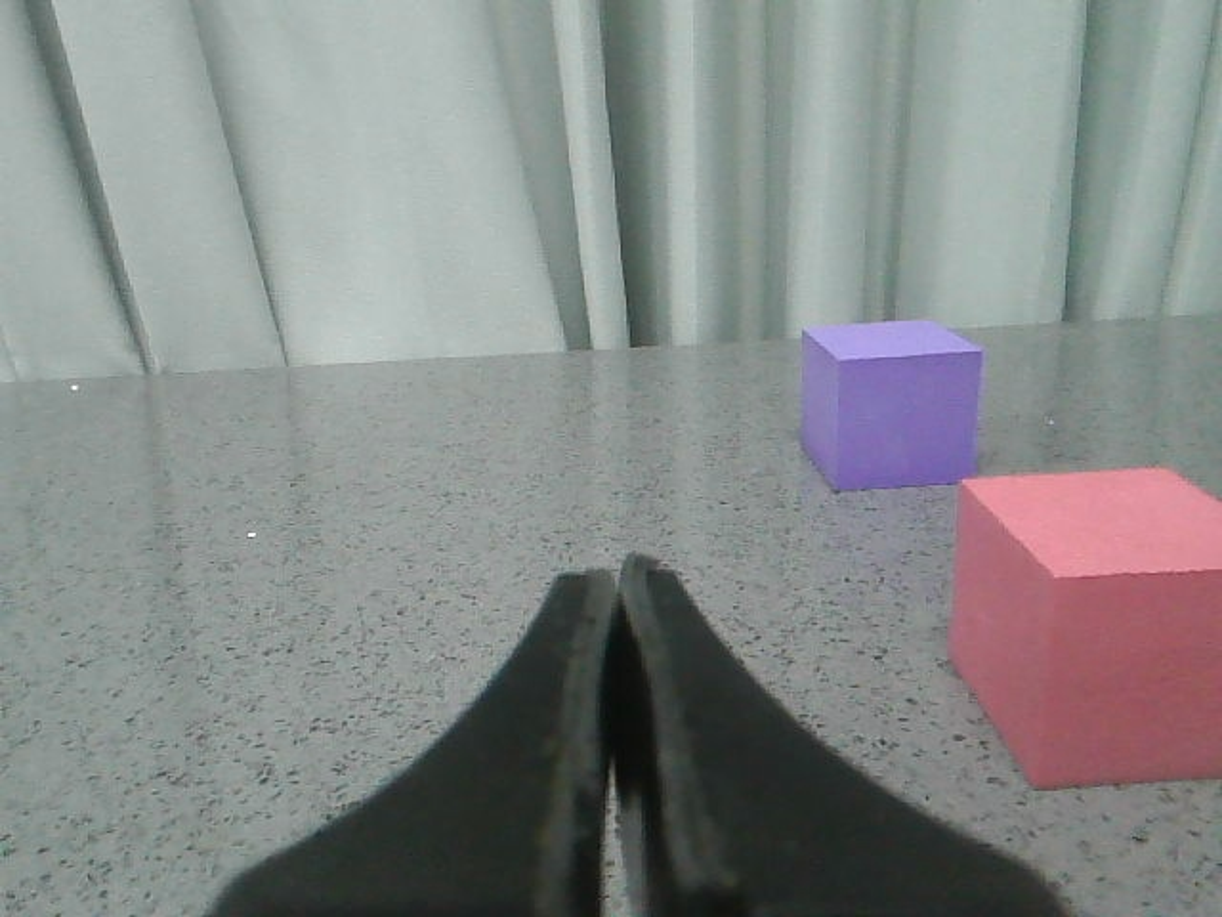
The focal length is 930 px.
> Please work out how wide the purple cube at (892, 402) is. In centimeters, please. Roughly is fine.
Around 8 cm across.
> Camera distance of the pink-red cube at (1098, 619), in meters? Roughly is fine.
0.22 m.
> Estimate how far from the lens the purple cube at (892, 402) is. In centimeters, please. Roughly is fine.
39 cm.
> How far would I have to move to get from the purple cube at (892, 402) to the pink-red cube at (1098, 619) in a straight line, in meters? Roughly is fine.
Somewhere around 0.18 m.
